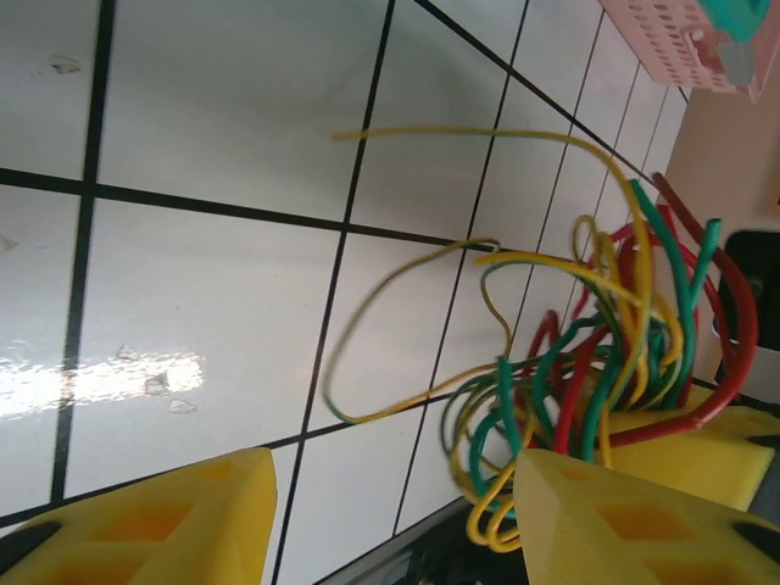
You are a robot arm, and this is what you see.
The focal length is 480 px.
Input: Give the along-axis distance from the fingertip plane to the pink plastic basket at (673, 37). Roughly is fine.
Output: Approximately 30 centimeters
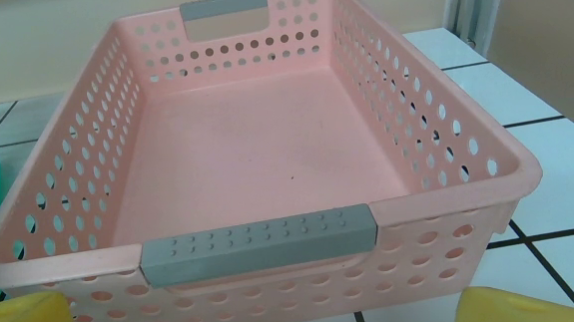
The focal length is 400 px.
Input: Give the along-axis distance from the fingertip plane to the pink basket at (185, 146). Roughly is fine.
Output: Approximately 23 centimeters
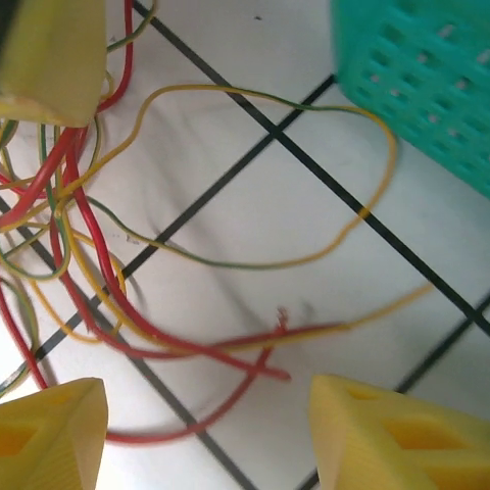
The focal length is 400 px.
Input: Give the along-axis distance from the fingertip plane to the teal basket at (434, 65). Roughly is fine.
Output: Approximately 4 centimeters
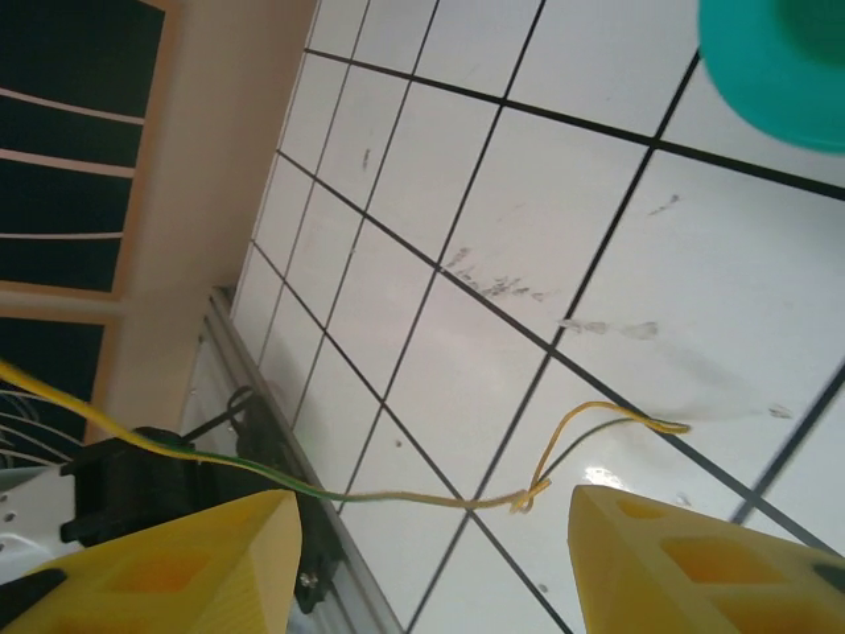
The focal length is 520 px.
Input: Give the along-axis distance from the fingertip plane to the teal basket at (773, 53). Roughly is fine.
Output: Approximately 3 centimeters
